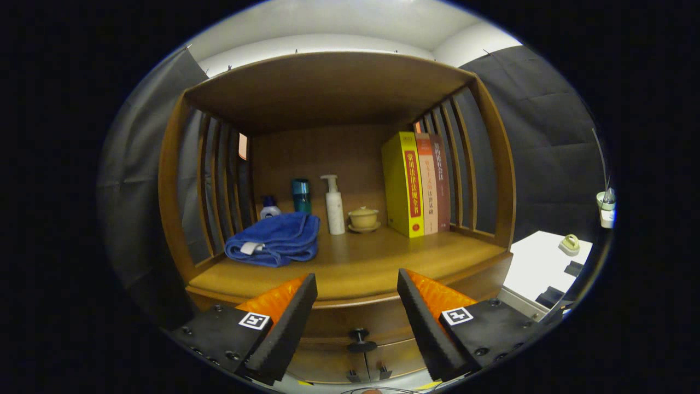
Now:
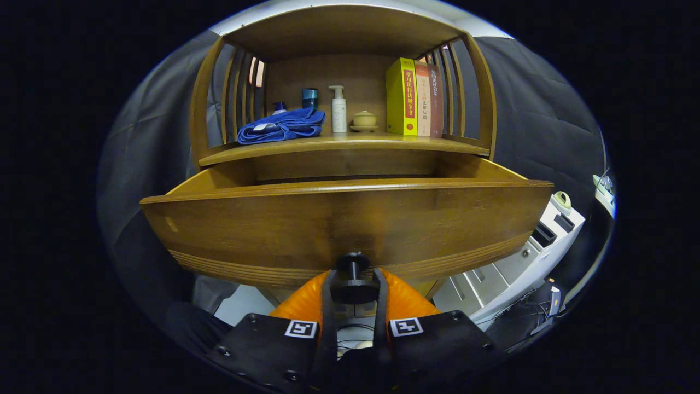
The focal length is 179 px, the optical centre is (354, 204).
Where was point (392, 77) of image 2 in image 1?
[391, 158]
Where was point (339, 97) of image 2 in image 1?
[333, 191]
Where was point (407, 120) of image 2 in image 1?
[412, 220]
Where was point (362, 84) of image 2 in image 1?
[357, 166]
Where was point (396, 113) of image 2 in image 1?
[398, 204]
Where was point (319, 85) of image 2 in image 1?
[309, 171]
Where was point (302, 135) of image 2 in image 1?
[297, 260]
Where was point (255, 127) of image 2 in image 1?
[242, 246]
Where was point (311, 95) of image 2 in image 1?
[302, 190]
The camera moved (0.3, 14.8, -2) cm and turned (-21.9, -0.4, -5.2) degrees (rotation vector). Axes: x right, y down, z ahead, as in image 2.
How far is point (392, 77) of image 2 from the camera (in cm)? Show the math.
Match in image 1: (391, 158)
Lens distortion: too large to triangulate
Estimated depth ~ 39.9 cm
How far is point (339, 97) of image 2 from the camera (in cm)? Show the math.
Match in image 1: (333, 191)
Lens distortion: too large to triangulate
Estimated depth ~ 46.8 cm
